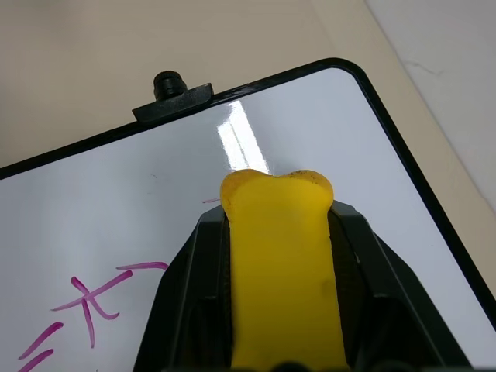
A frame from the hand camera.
the small black knob seen at (169, 85)_width (cm) = 1
larger camera distance the small black knob seen at (169, 85) or the yellow block seen at (283, 280) = small black knob
